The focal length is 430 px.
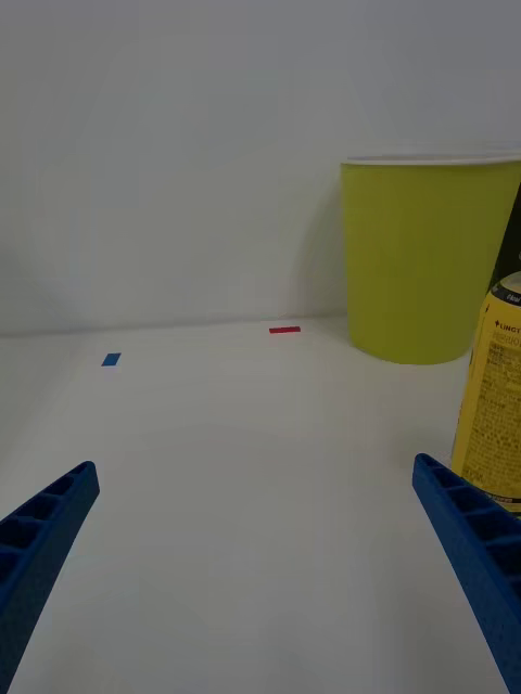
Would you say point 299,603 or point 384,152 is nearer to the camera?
point 299,603

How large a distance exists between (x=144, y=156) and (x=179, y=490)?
1.385 feet

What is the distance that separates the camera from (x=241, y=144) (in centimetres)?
54.5

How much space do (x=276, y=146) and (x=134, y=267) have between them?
0.256 metres

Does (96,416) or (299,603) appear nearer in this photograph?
(299,603)

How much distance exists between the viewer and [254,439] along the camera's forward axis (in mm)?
406

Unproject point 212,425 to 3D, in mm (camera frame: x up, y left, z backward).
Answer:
(-77, 47, -430)

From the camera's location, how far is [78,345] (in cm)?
62.0

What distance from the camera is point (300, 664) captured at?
222 mm

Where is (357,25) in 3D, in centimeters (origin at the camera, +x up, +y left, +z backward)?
(37.9, -11.5, -49.4)

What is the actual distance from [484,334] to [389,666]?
0.640 feet

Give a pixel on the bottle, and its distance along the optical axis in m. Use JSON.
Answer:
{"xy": [494, 389], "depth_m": 0.268}

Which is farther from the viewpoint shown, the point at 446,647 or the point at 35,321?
the point at 35,321

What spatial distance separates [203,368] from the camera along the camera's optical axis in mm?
540

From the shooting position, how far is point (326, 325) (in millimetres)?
636

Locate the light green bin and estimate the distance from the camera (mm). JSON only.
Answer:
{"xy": [429, 260], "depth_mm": 449}

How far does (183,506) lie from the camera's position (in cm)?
33.2

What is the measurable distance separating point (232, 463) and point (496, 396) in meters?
0.217

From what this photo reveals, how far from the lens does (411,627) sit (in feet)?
0.776
